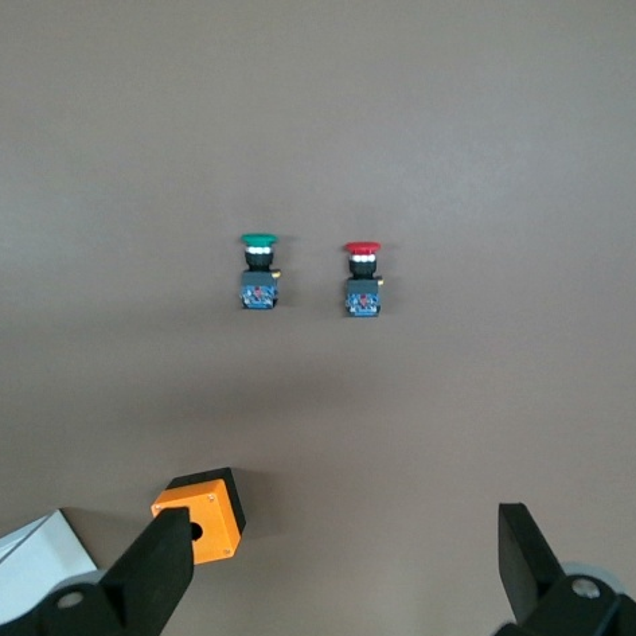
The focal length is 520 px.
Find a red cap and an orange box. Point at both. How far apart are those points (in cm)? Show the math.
Red cap: pixel (356, 248), depth ≈ 54.8 cm
Orange box: pixel (210, 500), depth ≈ 55.6 cm
Offset across the image ≈ 31.2 cm
Depth offset = 55.6 - 54.8 = 0.8 cm
Distance = sqrt(offset across the image^2 + depth offset^2) = sqrt(31.2^2 + 0.8^2) = 31.2 cm
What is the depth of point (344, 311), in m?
0.58
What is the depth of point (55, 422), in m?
0.60
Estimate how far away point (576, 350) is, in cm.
59.7
